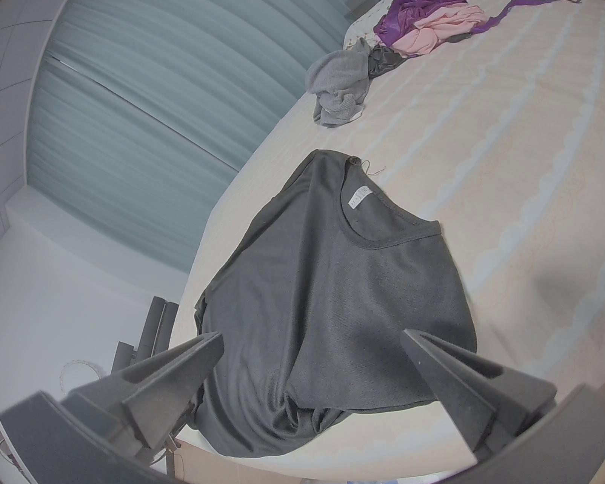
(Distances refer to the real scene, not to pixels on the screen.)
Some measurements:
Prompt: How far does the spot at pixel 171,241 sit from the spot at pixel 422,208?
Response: Around 2.479 meters, point to point.

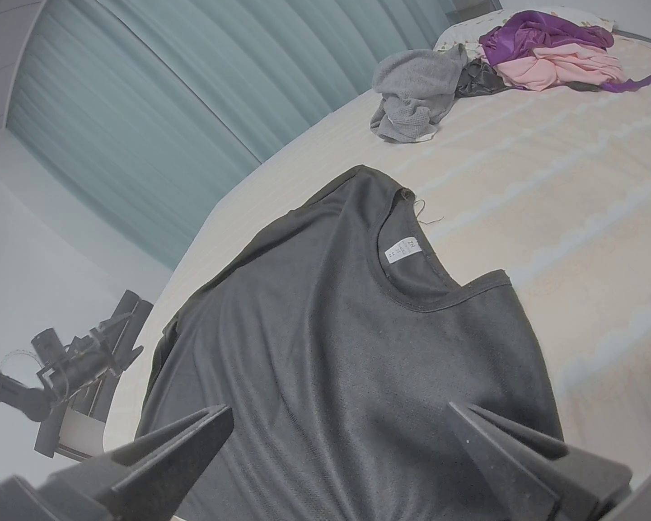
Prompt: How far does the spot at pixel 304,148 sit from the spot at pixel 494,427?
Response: Around 0.915 meters, point to point.

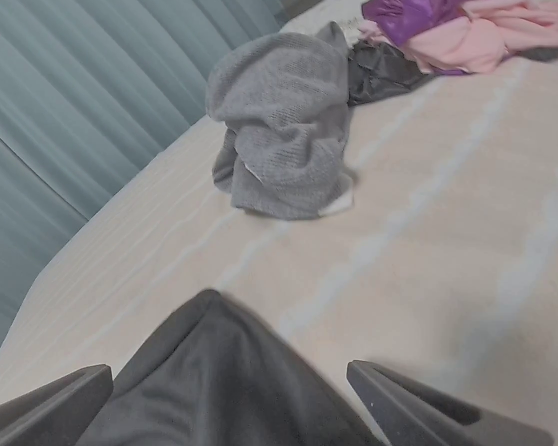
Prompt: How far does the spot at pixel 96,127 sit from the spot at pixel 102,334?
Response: Around 1.232 meters, point to point.

